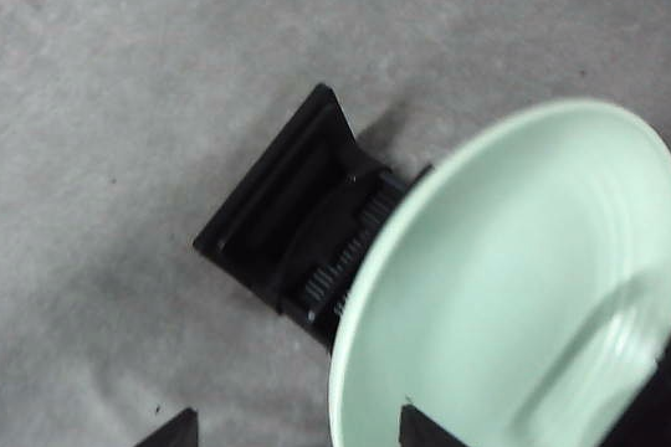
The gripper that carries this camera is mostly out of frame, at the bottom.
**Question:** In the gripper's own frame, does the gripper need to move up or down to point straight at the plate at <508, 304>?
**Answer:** Down

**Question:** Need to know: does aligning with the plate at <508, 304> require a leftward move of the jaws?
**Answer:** Nope

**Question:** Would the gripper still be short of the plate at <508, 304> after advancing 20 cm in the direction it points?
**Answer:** Nope

